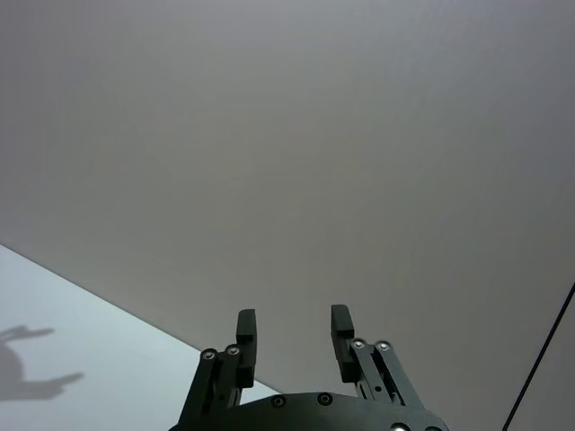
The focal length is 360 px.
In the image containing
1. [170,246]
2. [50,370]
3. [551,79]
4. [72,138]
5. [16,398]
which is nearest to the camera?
[551,79]

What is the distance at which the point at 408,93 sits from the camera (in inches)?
15.88

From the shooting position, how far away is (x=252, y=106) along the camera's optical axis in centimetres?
47.5

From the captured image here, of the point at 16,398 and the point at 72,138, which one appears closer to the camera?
the point at 16,398

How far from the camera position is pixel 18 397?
1.305 ft

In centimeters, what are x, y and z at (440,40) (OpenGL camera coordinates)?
(16.9, 19.2, -38.4)

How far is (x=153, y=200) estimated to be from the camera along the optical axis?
21.82 inches

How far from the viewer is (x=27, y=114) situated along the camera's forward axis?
63.3 centimetres

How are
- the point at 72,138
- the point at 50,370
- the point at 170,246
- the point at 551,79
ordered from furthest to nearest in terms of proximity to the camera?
the point at 72,138 > the point at 170,246 > the point at 50,370 > the point at 551,79

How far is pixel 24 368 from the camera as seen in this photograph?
0.431 m

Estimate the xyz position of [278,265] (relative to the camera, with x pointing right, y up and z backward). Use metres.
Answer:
(-0.010, -0.069, -0.491)

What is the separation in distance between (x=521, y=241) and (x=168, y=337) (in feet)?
1.636

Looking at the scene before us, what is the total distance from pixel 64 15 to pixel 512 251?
738 millimetres

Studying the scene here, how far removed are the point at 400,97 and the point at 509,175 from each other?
5.77 inches

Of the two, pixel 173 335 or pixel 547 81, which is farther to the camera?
pixel 173 335

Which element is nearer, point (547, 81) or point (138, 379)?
point (547, 81)

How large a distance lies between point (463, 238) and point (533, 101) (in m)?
0.158

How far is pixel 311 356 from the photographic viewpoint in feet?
1.603

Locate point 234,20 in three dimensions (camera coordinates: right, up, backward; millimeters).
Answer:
(-69, 260, -467)

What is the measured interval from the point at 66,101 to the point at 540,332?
758 mm

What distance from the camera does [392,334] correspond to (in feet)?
1.459

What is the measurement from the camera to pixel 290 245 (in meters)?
0.482

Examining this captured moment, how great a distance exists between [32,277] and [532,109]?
2.472 ft
